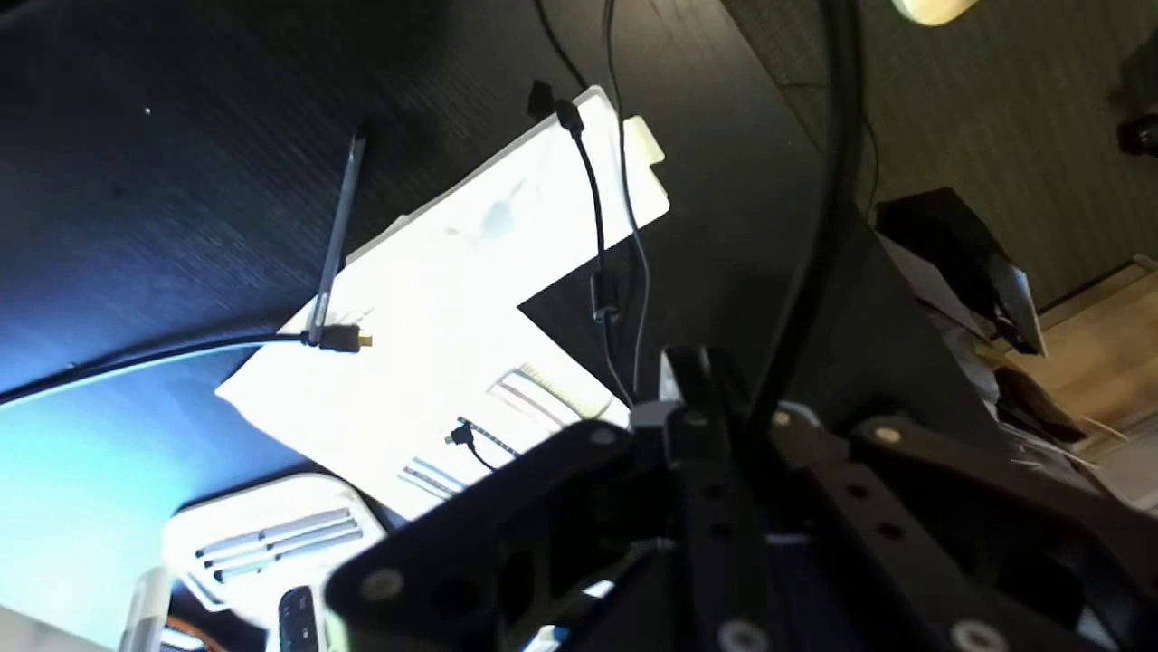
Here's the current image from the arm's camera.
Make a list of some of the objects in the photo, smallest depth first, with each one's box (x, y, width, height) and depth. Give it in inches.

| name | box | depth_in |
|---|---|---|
| grey stylus pen | [308, 126, 58, 220] | 16.4 |
| white paper sheet | [217, 88, 452, 417] | 18.9 |
| black USB cable | [555, 100, 78, 307] | 19.6 |

